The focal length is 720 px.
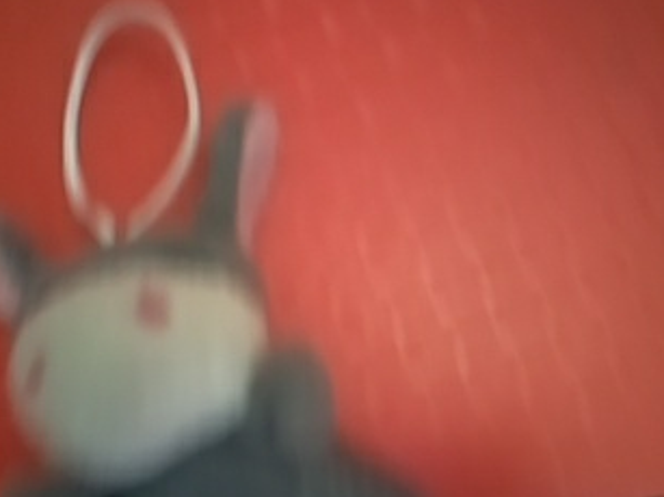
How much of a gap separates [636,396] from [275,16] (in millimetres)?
100

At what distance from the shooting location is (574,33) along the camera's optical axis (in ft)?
0.47

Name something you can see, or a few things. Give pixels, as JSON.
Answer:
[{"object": "gray animal", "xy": [169, 431]}]

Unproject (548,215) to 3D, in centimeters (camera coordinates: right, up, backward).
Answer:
(4.1, 0.7, -13.8)

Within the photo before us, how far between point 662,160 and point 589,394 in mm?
48

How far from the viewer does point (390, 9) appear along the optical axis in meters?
0.14

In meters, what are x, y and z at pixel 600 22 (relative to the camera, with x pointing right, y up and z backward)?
(0.053, 0.045, -0.145)

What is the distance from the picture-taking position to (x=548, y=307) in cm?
13.4

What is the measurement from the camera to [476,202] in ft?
0.45

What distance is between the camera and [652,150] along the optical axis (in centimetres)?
14.0

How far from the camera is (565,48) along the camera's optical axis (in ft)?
0.47

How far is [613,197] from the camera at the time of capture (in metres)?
0.14

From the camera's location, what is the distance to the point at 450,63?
143mm

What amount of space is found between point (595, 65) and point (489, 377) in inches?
2.54
